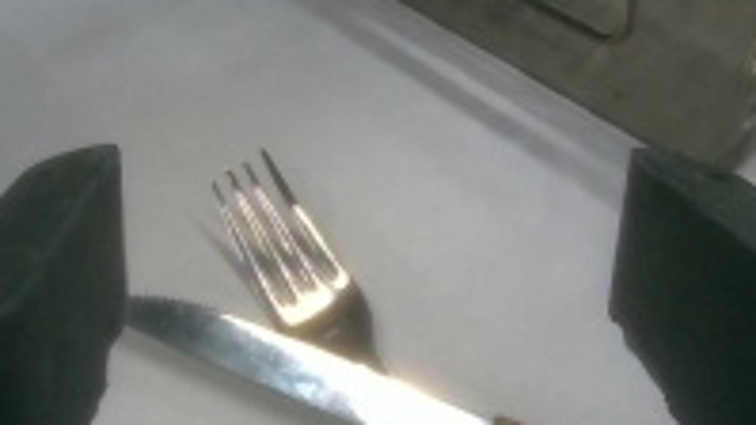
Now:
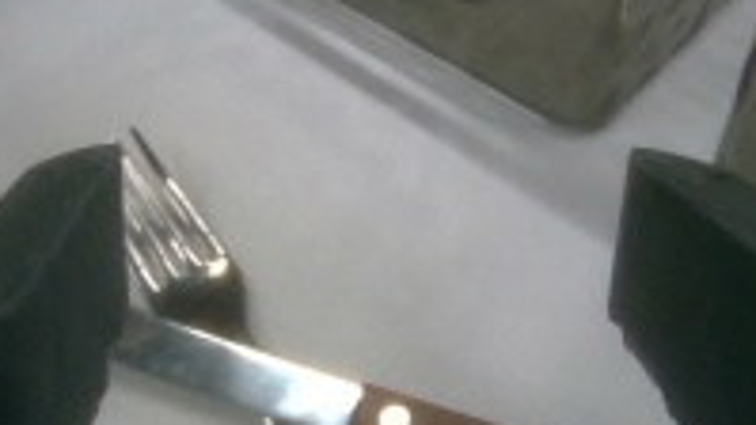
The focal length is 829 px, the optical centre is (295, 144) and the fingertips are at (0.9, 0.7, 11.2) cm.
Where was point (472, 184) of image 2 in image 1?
[596, 221]
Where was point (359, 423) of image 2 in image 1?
out of view
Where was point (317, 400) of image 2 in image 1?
out of view
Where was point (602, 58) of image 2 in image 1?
[736, 102]
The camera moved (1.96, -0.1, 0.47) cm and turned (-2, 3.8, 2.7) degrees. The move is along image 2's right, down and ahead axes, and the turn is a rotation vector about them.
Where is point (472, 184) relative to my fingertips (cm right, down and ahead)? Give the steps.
In image 1: (596, 221)
Lens distortion: small
With the camera's turn undone = (596, 221) rotated by (2, -3.8, -2.7) degrees = (537, 178)
Shift in x = 537 - 472 = 65 px
Pixels from centre = 537 - 295 = 242 px
Depth = (focal length * move right - pixels from centre * move ahead) / shift = (829 * 1.96 - 242 * 0.47) / 65 = (1624.84 - 113.74) / 65 = 1511.1 / 65 = 23.2 cm
Right of the camera = (x - centre x) * depth / focal length = (472 - 295) * 23.2 / 829 = 5.0 cm
Down from the camera = (y - centre y) * depth / focal length = (184 - 144) * 23.2 / 829 = 1.1 cm
From the fingertips = (right, down, depth) - fingertips = (5.0, 1.1, 23.2) - (0.9, 0.7, 11.2) = (4.1, 0.4, 12.0) cm
Would the fingertips close on that exact spot? no
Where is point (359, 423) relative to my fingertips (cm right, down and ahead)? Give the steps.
In image 1: out of view, so can't triangulate
Estimated depth ~ 17.6 cm
Right of the camera = (x - centre x) * depth / focal length = (359 - 295) * 17.6 / 829 = 1.4 cm
Down from the camera = (y - centre y) * depth / focal length = (423 - 144) * 17.6 / 829 = 5.9 cm
From the fingertips = (right, down, depth) - fingertips = (1.4, 5.9, 17.6) - (0.9, 0.7, 11.2) = (0.5, 5.2, 6.4) cm
Would the fingertips close on that exact spot? no
